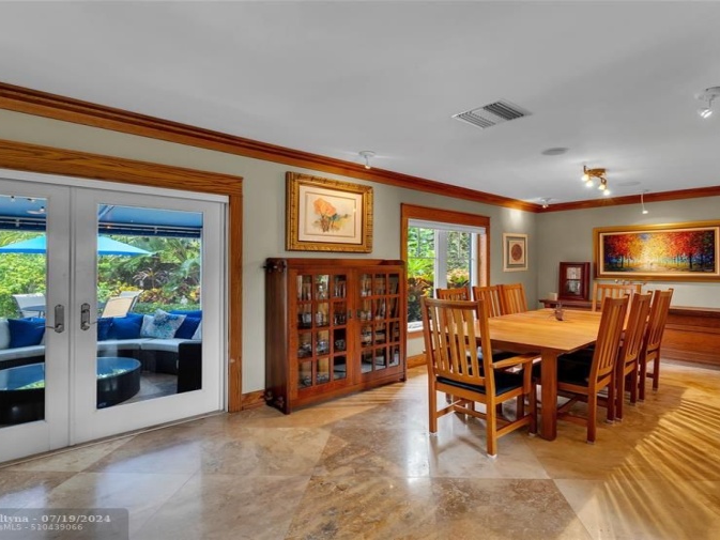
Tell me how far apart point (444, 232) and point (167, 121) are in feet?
11.7

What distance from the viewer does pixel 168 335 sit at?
3254 millimetres

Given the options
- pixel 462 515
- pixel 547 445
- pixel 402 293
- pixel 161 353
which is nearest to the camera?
pixel 462 515

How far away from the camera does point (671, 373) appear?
4191mm

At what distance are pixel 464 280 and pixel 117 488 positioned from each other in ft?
14.9

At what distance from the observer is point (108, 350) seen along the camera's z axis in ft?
9.74

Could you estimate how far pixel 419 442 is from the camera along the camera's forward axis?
9.00 ft

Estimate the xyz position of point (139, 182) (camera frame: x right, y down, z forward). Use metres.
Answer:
(-1.54, -0.62, 2.98)

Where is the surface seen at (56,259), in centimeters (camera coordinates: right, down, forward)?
(-192, -7, 275)

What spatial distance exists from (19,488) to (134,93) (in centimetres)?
231

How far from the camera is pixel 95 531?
77.9 inches

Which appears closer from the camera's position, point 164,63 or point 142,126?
point 164,63

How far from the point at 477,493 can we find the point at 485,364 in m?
0.72

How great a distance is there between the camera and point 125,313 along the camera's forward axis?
9.97ft

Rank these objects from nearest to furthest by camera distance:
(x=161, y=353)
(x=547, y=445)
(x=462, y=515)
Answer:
(x=462, y=515) → (x=547, y=445) → (x=161, y=353)

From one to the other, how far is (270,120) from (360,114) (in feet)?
2.15

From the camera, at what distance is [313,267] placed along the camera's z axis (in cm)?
350

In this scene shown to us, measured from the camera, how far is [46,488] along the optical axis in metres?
2.35

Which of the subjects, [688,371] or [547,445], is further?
[688,371]

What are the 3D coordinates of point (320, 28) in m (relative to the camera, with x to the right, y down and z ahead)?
(-0.16, -1.05, 1.75)

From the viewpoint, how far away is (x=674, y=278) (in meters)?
4.99

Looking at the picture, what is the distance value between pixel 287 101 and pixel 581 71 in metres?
1.69
